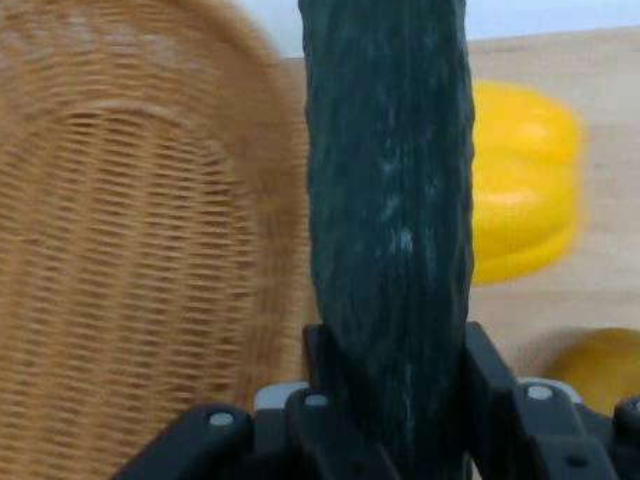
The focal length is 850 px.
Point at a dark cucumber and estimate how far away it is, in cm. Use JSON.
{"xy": [387, 193], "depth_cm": 16.4}
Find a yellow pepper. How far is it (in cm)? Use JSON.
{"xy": [522, 179], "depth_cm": 31.9}
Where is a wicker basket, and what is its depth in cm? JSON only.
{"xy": [47, 306], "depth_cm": 41.1}
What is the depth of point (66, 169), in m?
0.42
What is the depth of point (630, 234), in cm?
35.8
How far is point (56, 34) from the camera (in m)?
0.41
